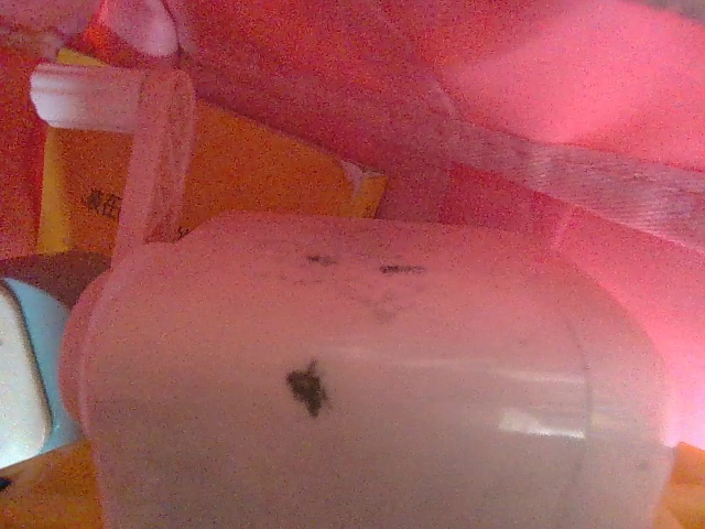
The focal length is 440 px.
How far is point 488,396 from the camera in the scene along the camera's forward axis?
52 millimetres

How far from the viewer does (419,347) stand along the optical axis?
0.054m

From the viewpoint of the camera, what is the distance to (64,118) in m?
0.101

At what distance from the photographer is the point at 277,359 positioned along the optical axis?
0.052 m

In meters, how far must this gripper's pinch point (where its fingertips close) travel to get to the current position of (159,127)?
0.081

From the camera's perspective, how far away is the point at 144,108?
0.099 meters

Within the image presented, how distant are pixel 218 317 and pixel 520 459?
40 mm

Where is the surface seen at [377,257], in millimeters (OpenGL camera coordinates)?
(4, 2, -68)

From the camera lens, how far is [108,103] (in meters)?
0.100

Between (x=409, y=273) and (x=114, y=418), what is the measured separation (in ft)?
0.141

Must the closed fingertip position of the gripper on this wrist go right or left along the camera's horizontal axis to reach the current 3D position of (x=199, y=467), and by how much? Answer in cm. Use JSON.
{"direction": "left", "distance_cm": 2.1}

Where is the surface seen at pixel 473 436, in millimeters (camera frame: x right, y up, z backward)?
(14, -20, -51)

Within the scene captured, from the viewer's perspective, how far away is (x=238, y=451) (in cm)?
5.3

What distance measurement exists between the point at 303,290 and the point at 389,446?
0.023 meters

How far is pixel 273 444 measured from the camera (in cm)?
5.2

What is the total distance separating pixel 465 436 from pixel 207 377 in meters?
0.031

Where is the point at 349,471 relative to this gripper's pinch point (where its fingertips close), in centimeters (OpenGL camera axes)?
(-0.2, 1.0, 4.1)

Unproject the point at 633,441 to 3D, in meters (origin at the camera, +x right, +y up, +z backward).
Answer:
(0.034, -0.021, -0.052)

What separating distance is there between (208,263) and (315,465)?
0.107 ft

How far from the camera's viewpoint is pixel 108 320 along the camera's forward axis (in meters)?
0.056

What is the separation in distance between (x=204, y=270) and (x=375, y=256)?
0.026 metres
